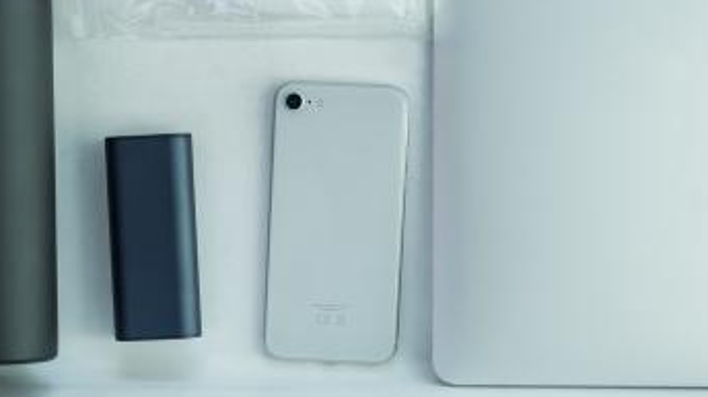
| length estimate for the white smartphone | 5.5 inches. |
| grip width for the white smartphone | 2.5 inches. |
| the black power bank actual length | 3.9 inches. |
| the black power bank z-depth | 36.4 inches. |
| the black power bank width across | 1.7 inches. |
